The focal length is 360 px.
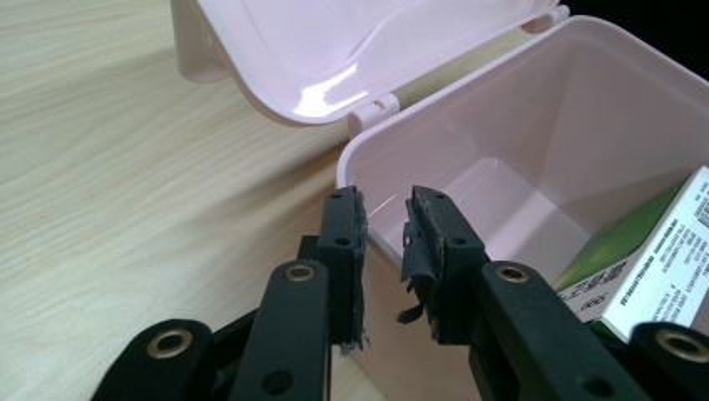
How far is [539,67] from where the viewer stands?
227 millimetres

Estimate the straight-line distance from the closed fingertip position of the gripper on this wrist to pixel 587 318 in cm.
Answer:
10.5

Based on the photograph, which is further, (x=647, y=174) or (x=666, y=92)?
(x=647, y=174)

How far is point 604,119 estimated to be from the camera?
23.6cm

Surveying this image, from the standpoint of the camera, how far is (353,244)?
0.261 feet

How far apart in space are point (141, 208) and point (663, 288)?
283 mm

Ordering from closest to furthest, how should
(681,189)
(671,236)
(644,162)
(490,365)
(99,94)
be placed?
1. (490,365)
2. (671,236)
3. (681,189)
4. (644,162)
5. (99,94)

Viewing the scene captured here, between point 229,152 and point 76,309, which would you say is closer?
point 76,309

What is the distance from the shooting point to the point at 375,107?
0.469ft

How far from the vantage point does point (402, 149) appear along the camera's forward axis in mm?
168

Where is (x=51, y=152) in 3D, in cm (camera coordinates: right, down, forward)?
(-20.3, -3.2, 24.1)

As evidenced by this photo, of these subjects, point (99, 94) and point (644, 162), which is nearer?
point (644, 162)

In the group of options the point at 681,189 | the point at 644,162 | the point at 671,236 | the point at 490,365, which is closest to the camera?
the point at 490,365

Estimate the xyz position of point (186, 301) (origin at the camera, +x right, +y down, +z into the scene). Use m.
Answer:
(-0.096, 0.058, 0.206)

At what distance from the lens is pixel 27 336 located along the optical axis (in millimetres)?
183

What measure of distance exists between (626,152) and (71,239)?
1.150 ft

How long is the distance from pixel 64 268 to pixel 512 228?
0.29 m

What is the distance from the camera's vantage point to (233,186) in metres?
0.25

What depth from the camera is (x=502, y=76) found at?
0.636 ft

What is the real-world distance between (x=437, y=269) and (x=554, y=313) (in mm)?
26

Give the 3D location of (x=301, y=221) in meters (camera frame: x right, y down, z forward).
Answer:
(-0.036, 0.014, 0.248)

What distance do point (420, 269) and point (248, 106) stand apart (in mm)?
254

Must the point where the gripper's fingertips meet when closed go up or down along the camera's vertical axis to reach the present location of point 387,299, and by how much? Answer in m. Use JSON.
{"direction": "down", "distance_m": 0.026}

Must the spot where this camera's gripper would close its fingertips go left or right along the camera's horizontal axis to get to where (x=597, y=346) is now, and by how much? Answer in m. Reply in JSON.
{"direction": "right", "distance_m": 0.026}

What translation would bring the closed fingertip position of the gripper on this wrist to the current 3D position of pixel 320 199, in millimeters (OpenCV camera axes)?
(-34, -8, 147)

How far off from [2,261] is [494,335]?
0.26 metres

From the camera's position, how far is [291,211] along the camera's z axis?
25.0cm
